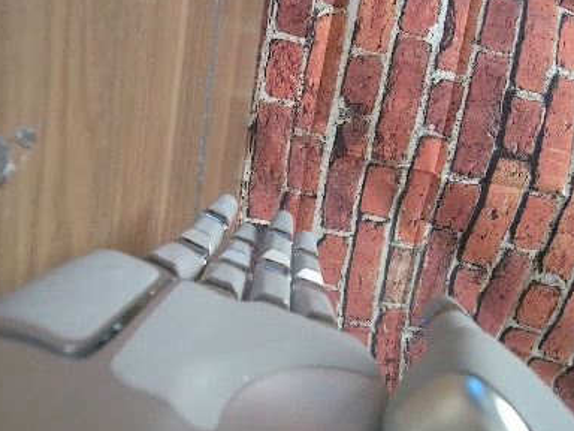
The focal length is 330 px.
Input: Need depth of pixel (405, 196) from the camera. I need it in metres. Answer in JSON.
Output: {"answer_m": 0.590}
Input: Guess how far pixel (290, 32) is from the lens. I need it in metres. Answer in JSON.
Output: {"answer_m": 0.548}
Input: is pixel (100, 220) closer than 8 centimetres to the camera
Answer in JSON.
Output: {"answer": false}
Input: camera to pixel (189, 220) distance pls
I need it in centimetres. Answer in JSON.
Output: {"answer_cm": 29.5}
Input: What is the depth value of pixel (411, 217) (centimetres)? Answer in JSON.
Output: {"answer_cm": 60.0}
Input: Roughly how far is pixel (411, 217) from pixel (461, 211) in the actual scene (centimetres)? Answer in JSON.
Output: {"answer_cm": 8.4}
